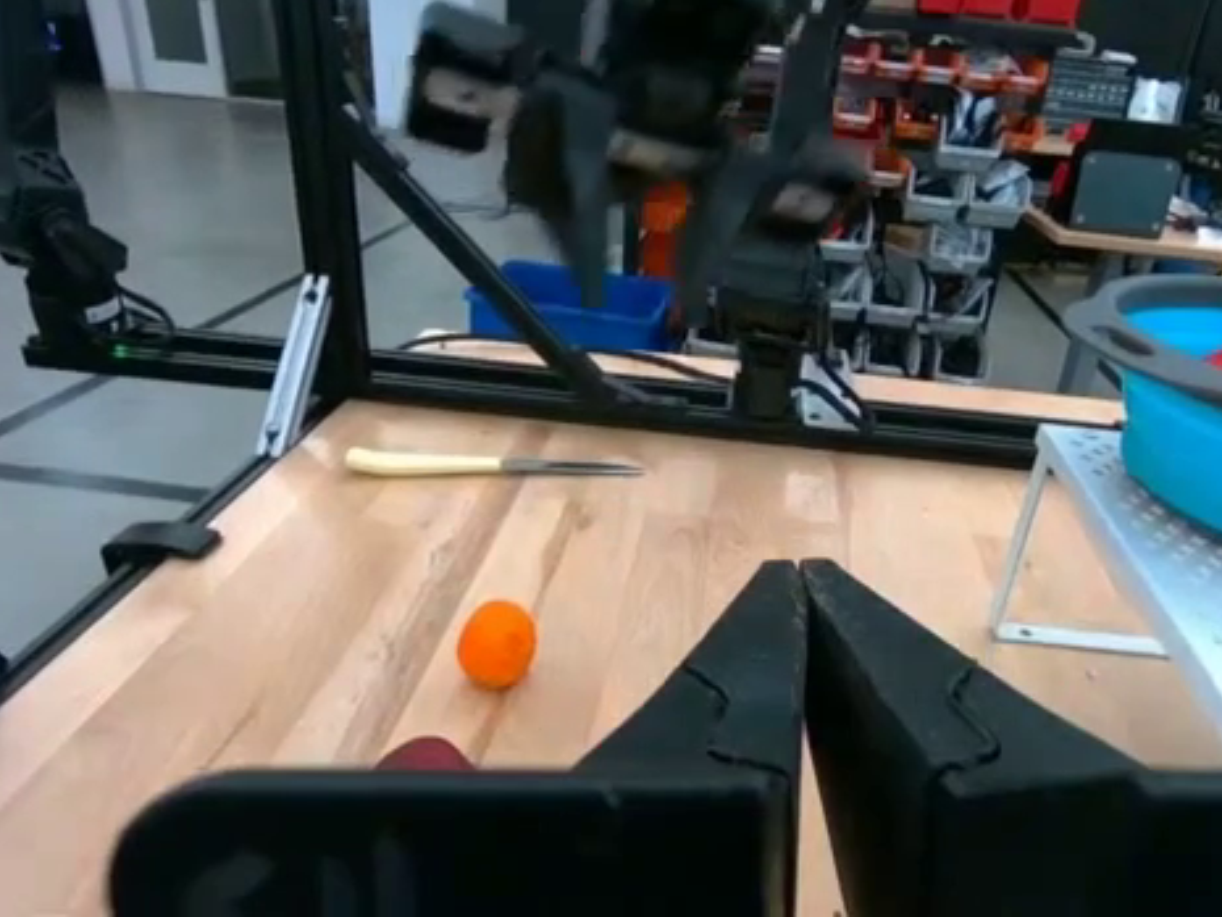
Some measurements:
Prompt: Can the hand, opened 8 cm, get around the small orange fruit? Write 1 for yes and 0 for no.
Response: 1

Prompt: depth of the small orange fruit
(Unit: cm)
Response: 43

